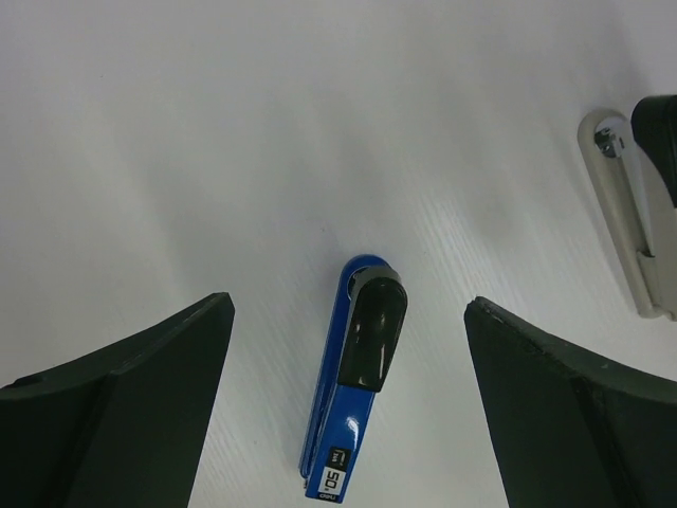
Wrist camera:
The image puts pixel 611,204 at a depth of 11 inches.
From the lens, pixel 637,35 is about 12 inches away.
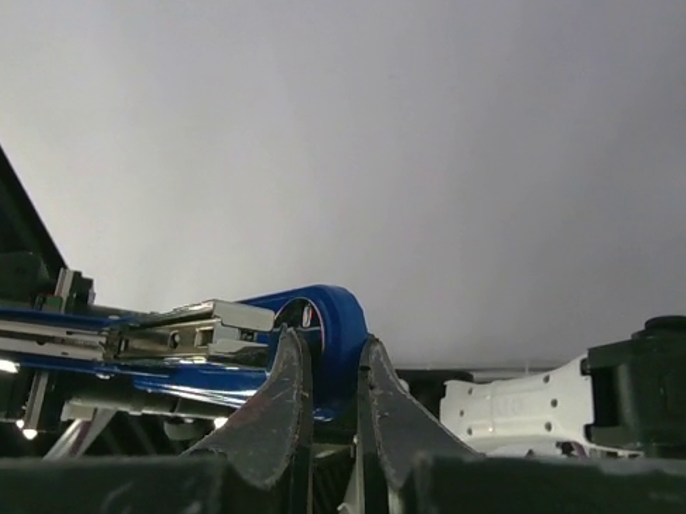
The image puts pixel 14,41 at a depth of 28 inches.
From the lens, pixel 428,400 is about 22 inches away.
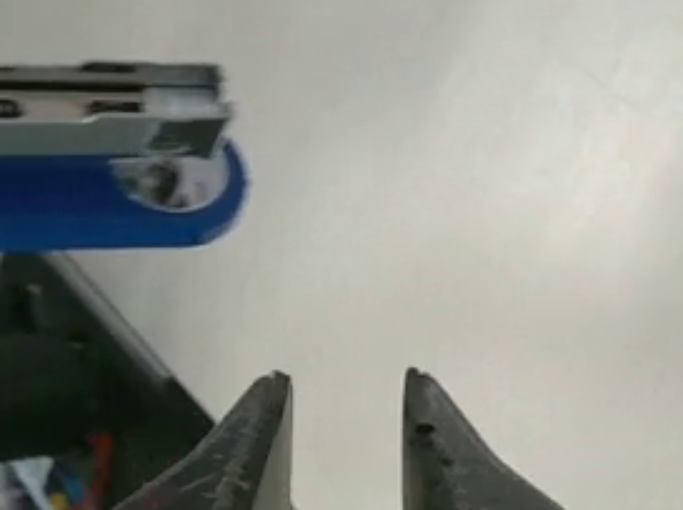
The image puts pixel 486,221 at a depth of 13 inches.
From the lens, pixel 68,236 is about 8 inches away.
